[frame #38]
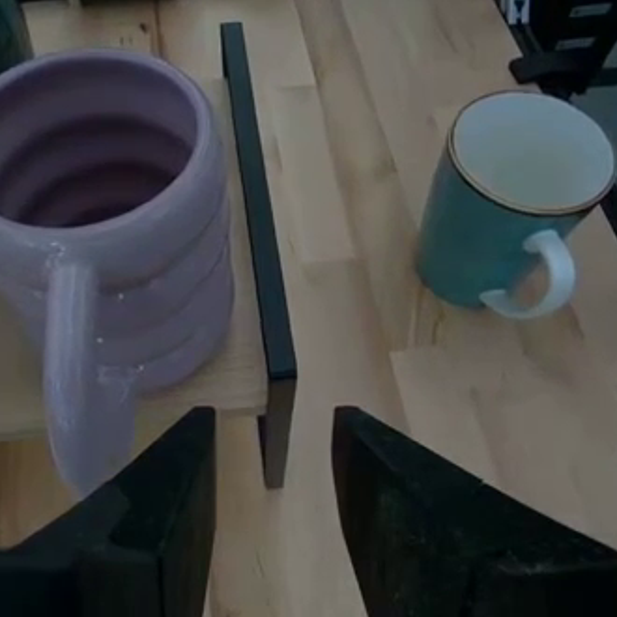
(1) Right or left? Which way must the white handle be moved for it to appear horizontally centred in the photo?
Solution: left
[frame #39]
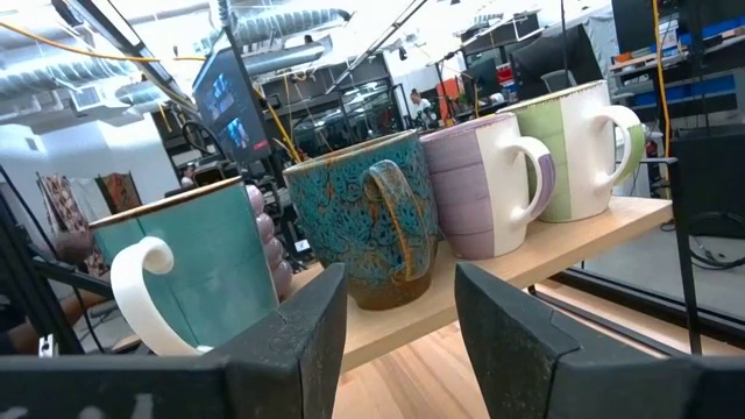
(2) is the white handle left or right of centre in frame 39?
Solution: left
